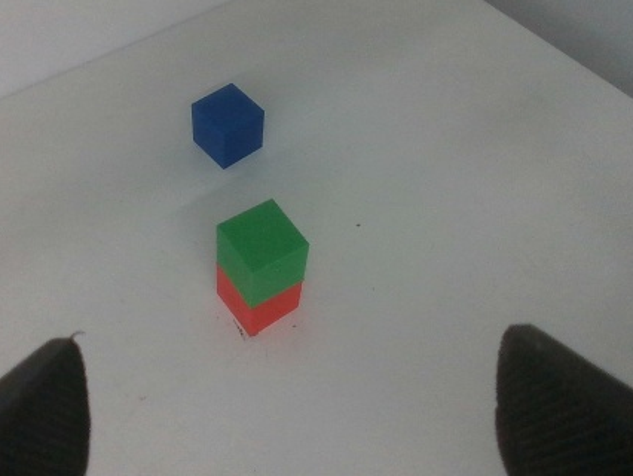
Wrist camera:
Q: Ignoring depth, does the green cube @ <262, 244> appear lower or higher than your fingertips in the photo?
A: higher
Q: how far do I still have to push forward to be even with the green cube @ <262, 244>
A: 0.341 m
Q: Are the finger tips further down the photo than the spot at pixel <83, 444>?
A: no
